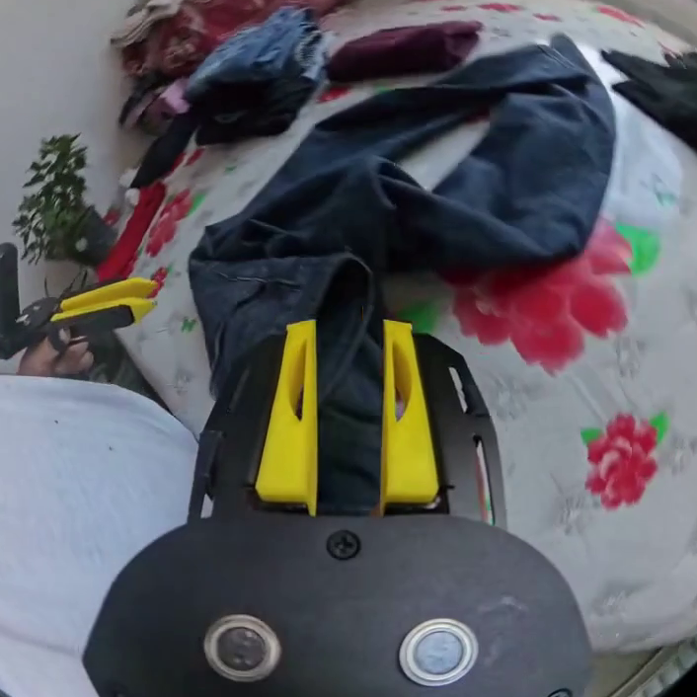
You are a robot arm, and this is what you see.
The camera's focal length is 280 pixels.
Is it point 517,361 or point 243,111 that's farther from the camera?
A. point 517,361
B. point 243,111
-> B
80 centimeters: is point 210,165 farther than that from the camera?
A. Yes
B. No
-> B
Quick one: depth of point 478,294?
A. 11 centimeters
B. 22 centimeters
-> B
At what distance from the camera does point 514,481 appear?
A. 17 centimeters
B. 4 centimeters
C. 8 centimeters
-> A
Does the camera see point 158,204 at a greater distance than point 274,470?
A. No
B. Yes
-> B
